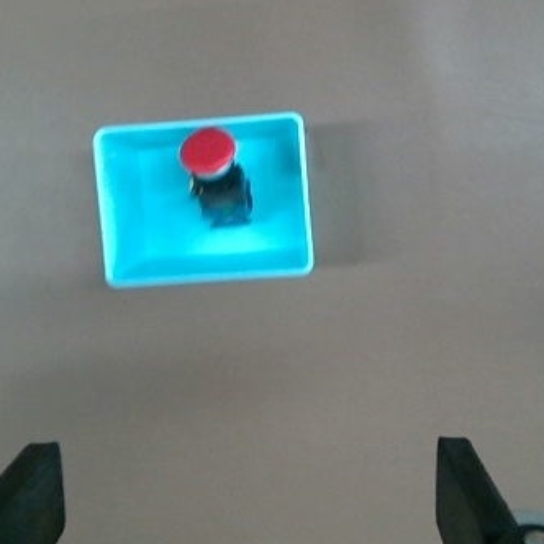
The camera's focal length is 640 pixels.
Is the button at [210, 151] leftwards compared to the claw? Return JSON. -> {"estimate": true}
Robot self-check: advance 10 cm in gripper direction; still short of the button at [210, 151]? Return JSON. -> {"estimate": true}
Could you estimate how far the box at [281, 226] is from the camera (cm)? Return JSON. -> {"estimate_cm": 49.6}
